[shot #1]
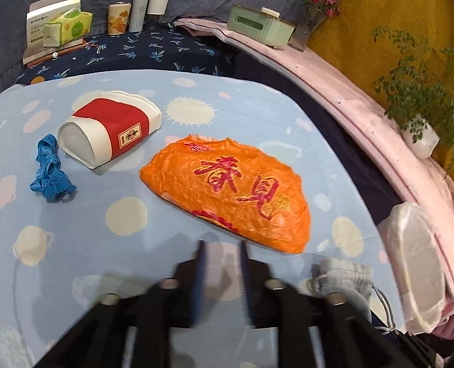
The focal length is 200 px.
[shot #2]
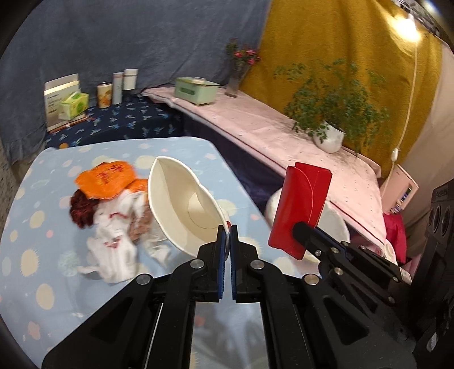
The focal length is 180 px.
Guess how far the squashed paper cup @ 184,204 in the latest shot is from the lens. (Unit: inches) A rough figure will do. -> 6
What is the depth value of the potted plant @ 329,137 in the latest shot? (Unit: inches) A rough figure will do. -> 28
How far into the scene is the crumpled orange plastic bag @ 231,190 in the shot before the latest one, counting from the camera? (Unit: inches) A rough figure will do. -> 5
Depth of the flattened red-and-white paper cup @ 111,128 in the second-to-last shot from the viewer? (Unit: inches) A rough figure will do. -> 6
